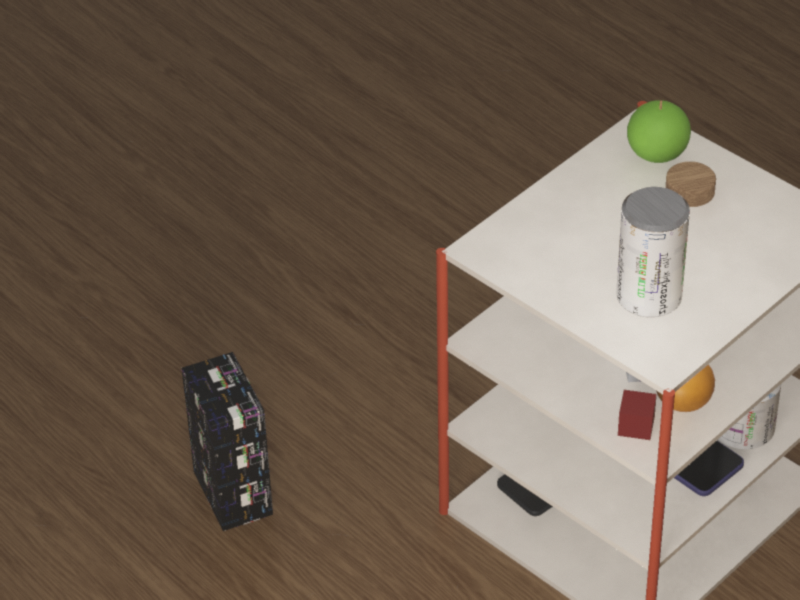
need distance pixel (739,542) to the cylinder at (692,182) 1.5 ft
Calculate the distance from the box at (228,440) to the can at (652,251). 1.9 ft
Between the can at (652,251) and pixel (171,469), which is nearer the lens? the can at (652,251)
